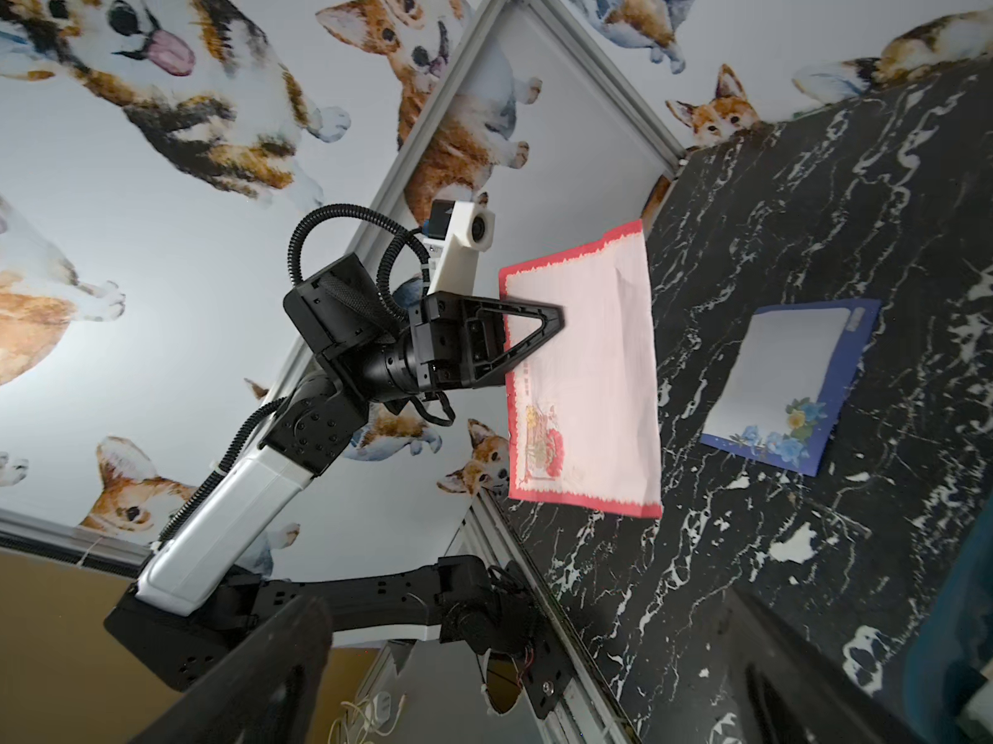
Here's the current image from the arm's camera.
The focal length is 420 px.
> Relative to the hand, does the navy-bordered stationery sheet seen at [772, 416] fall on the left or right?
Right.
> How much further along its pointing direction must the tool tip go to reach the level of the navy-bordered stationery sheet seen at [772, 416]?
29.8 cm.
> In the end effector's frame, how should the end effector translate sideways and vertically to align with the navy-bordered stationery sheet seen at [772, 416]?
Right 24.6 cm, then down 13.3 cm.
